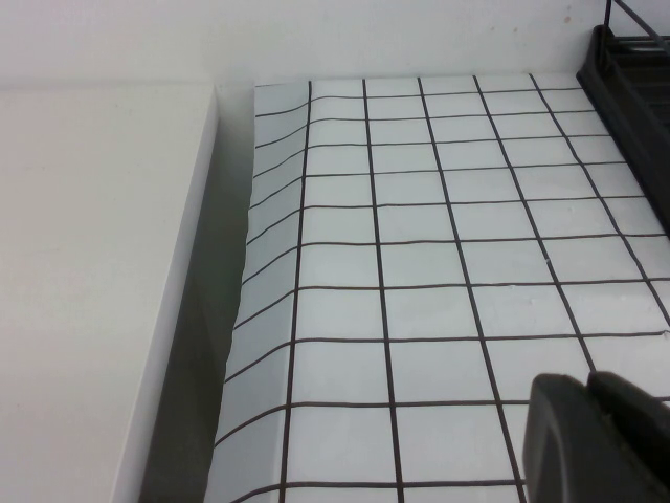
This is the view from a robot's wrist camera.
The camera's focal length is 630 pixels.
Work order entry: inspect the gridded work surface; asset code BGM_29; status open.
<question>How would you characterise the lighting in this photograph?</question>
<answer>Bright and fairly even</answer>
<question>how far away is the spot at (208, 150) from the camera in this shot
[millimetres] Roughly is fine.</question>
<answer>Its depth is about 544 mm.</answer>
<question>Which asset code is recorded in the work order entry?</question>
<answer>The recorded asset code is BGM_29.</answer>
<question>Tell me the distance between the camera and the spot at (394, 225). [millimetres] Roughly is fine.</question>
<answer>Somewhere near 443 mm.</answer>
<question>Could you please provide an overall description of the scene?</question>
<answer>A white surface marked with a grid of dark lines fills the middle of the view, with a plain white surface to its left and another white surface behind it. Part of a black object is visible at the upper right, and the dark fingers of a gripper appear at the lower right. The gridded area itself is otherwise clear of objects.</answer>
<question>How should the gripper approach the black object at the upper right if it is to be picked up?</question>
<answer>It should approach slowly and grasp the object by its rim, keeping clear of the surrounding surfaces.</answer>
